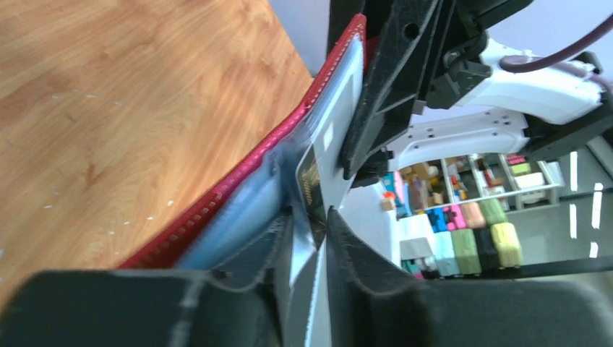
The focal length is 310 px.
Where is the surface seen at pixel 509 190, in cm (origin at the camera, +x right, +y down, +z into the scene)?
(260.9, 18.5, 408.9)

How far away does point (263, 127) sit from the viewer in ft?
1.54

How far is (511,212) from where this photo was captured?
423.9cm

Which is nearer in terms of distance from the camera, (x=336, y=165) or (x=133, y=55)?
(x=336, y=165)

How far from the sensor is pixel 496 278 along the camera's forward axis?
384.3 cm

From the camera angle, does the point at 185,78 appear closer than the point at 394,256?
Yes

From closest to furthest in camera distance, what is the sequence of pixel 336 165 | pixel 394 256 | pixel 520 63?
pixel 336 165, pixel 520 63, pixel 394 256

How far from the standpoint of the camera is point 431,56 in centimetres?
19.5

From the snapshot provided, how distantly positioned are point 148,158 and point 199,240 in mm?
228

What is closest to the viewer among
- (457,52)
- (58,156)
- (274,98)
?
(58,156)

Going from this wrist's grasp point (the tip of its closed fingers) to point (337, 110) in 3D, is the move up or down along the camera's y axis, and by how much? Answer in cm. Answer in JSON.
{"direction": "up", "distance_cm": 4.4}

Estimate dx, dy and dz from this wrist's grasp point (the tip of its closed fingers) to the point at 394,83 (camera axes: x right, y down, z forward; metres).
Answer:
(0.050, -0.072, 0.035)

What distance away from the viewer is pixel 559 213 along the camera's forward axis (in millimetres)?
4012

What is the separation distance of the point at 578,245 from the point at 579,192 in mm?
705

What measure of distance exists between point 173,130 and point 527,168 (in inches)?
189.97

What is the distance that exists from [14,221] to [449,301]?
25.3 cm

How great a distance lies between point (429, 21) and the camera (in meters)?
0.17

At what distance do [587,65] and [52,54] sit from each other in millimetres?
545

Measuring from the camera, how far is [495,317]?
0.03 m

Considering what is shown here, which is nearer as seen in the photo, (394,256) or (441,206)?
(394,256)

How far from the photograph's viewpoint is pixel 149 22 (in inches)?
12.79

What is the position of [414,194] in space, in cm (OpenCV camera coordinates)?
(141.3, 25.3, 431.2)

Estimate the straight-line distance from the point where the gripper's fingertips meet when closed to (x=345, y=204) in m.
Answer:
0.54

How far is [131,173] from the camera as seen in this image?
26.6 centimetres

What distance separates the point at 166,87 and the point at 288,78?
0.30 metres

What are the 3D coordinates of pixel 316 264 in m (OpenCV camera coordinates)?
(0.006, 0.140, 0.496)

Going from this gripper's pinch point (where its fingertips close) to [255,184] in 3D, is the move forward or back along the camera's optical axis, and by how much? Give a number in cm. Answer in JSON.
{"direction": "back", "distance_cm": 4.8}
